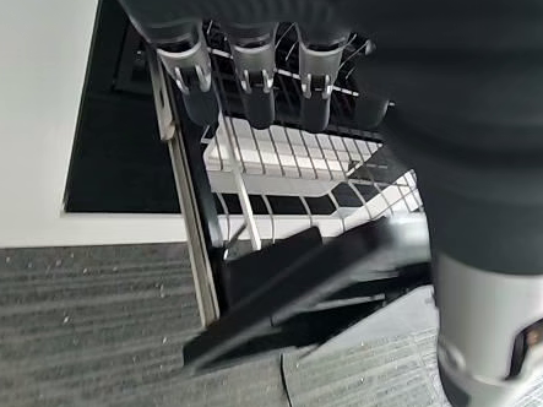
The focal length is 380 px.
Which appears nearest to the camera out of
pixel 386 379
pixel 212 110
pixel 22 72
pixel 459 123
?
pixel 459 123

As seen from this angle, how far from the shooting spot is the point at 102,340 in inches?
25.98

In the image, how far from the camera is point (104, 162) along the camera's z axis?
543 millimetres

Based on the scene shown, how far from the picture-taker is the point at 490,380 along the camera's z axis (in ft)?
0.284

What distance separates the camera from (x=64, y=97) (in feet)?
1.440

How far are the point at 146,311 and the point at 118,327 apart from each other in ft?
0.164

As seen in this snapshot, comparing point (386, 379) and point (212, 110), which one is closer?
point (212, 110)

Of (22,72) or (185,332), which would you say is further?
(185,332)

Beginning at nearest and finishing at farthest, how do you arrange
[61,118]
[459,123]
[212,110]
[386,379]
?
[459,123] → [212,110] → [61,118] → [386,379]

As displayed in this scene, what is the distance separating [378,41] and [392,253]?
0.389 ft

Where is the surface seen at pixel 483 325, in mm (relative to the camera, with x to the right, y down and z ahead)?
(47, 27, 80)

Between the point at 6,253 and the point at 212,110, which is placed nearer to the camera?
the point at 212,110

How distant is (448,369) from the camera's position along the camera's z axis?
94 millimetres

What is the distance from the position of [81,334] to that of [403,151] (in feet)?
2.293

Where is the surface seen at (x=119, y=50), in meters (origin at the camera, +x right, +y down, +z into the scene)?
(-0.149, -0.152, 0.401)

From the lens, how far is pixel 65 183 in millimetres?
563

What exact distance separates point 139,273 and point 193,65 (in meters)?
0.656

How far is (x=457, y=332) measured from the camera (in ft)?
0.284

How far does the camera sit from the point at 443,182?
7.0 cm

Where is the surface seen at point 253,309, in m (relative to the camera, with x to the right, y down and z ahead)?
(-0.010, 0.058, 0.214)

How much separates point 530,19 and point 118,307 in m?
0.739

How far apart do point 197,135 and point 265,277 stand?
0.534 ft

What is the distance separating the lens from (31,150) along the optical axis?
1.623 feet
